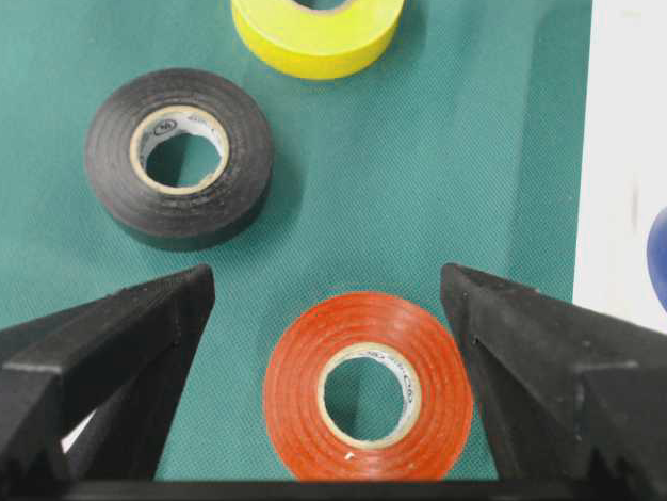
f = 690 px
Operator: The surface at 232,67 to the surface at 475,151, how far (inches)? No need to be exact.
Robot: The distance is about 4 inches.
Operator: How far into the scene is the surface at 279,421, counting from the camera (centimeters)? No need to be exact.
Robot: 23 centimeters.
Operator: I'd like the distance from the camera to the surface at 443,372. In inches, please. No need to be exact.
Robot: That's 10 inches.
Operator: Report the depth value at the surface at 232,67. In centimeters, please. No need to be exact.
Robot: The surface at 232,67 sits about 29 centimeters away.
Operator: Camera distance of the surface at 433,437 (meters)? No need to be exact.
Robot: Maybe 0.23 meters.
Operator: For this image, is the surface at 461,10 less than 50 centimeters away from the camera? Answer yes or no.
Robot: Yes.
